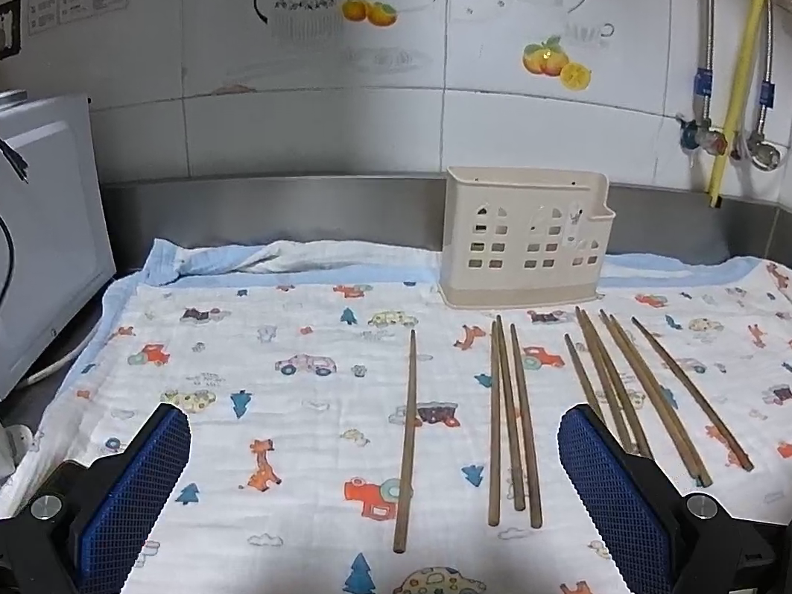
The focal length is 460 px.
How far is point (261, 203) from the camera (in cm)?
55.7
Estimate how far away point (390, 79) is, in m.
0.520
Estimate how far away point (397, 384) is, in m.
0.380
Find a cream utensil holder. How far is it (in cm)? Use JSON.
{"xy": [526, 237], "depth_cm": 45.5}
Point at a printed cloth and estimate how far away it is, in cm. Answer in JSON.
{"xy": [293, 393], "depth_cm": 36.6}
